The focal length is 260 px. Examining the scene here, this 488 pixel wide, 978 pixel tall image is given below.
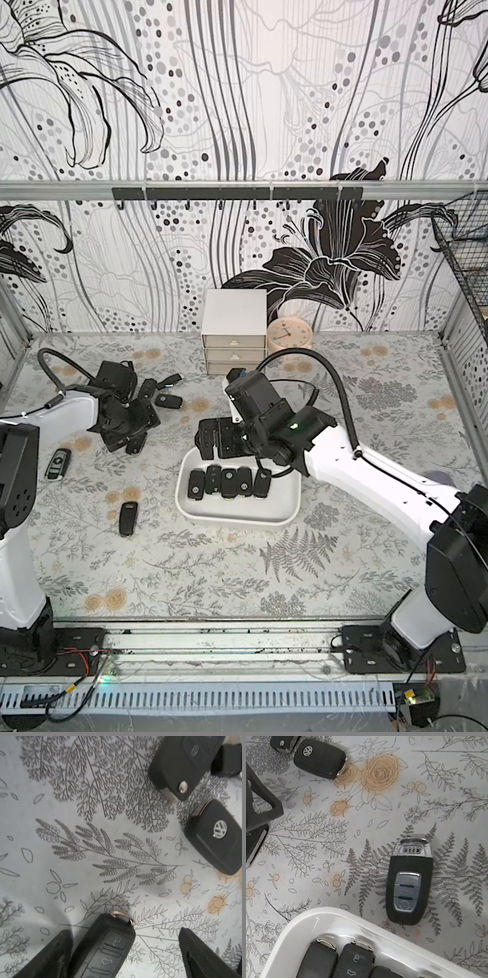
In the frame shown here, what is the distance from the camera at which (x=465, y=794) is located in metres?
0.295

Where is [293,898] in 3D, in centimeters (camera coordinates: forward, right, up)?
(29.5, -8.7, -4.5)

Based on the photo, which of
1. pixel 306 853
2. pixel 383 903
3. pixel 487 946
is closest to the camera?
pixel 487 946

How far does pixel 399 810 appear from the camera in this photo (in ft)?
0.995

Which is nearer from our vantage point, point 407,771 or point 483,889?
point 483,889

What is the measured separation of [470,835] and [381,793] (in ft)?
0.320

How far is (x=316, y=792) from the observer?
13.05 inches

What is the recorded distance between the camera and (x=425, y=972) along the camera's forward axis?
0.801ft

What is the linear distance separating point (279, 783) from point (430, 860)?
212mm

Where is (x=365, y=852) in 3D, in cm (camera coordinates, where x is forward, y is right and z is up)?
(29.6, -0.4, 0.3)

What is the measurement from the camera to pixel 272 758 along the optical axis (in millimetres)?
362

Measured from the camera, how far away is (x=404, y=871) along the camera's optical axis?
0.876 ft

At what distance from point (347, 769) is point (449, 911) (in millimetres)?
188

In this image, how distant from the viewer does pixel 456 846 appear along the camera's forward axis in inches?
11.06

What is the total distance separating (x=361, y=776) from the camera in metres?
0.325

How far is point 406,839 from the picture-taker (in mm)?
280

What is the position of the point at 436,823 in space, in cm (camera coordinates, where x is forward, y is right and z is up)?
(29.2, 6.4, 2.9)

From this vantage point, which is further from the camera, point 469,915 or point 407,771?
point 407,771

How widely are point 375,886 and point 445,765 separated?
0.435 feet

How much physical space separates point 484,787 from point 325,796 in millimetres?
160

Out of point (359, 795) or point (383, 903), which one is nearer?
point (383, 903)

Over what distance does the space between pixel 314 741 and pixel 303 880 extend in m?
0.159

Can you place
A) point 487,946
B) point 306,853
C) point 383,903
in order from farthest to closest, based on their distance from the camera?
1. point 306,853
2. point 383,903
3. point 487,946
